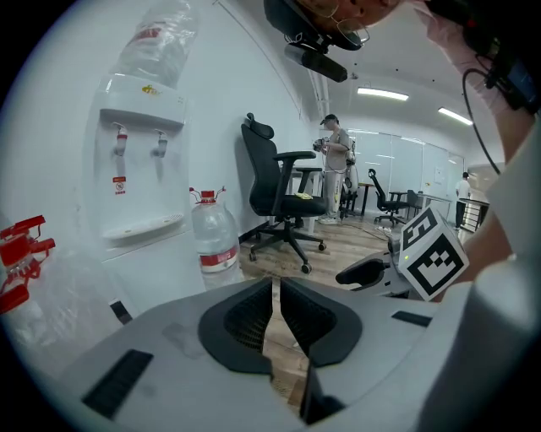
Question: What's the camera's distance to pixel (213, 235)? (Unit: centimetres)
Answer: about 50.4 cm

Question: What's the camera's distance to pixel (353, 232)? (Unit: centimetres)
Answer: about 150.1 cm

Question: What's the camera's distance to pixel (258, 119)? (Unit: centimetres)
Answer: about 105.8 cm

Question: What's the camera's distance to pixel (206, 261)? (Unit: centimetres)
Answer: about 50.3 cm

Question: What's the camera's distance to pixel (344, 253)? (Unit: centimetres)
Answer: about 100.5 cm

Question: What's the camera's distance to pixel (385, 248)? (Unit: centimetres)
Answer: about 105.2 cm

